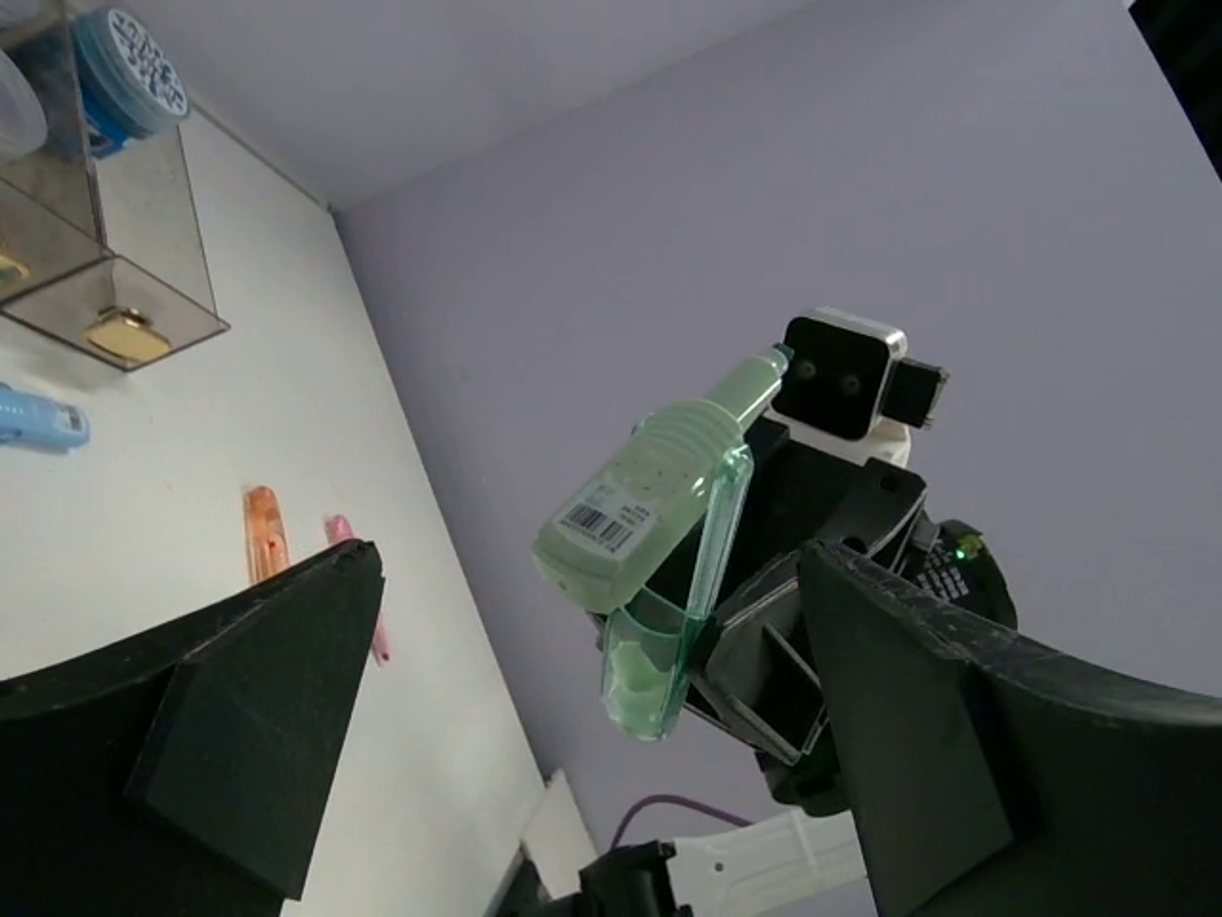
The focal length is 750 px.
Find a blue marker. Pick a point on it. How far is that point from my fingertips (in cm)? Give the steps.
Where the fingertips would meet: at (586, 550), depth ≈ 14.9 cm
Blue marker: at (31, 419), depth ≈ 32.2 cm
Ahead = object depth − fingertip depth = 32.2 − 14.9 = 17.3 cm
Right of the fingertips ≈ -24.9 cm
Down from the fingertips ≈ -3.8 cm
Straight-line distance = √(ahead² + right² + down²) = √(17.3² + (-24.9)² + (-3.8)²) = 30.6 cm
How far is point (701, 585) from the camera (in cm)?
16.6
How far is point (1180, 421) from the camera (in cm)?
79.9
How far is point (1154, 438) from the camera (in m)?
0.802
